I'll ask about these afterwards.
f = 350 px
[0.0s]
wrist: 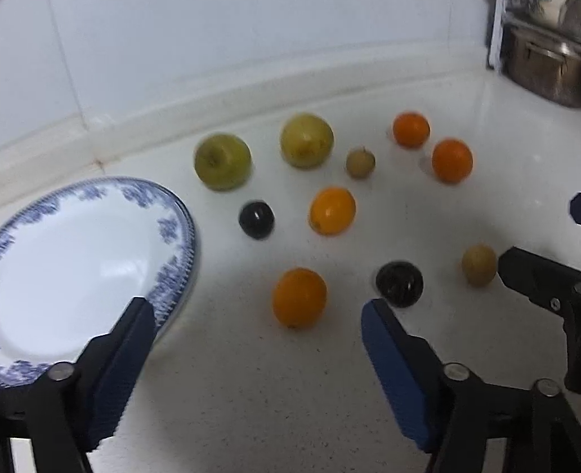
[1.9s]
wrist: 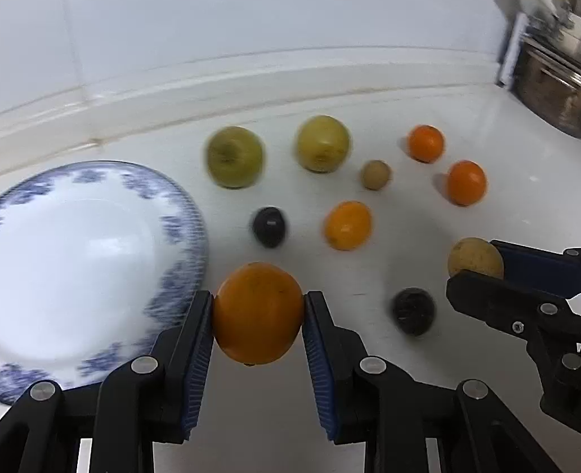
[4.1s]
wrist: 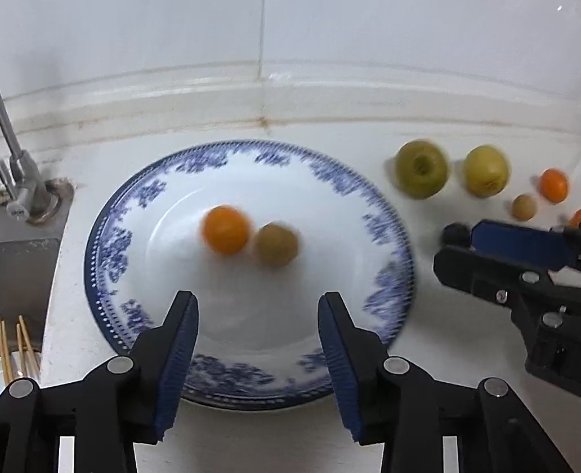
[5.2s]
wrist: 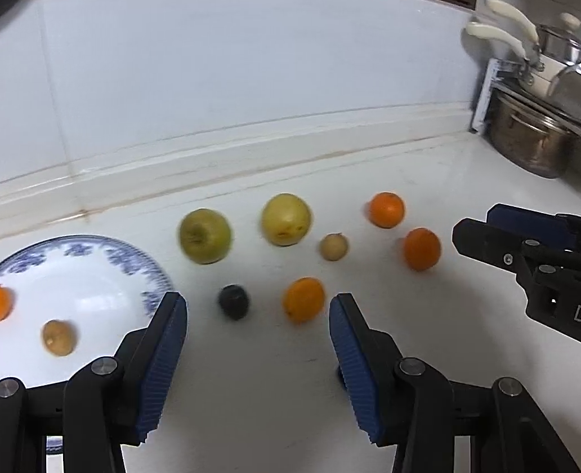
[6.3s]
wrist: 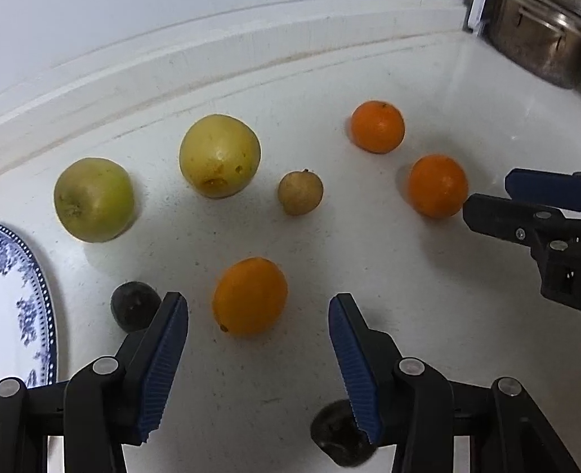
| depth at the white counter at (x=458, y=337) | 0.16 m |
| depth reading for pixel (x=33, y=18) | 0.16 m |
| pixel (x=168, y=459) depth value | 0.12 m |
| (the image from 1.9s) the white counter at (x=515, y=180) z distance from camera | 0.34 m |
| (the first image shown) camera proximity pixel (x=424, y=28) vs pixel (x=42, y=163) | pixel (x=42, y=163) |
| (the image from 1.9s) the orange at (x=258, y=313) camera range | 0.10 m |
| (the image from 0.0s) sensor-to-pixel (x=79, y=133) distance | 0.31 m |
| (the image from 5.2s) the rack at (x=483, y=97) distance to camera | 0.56 m |
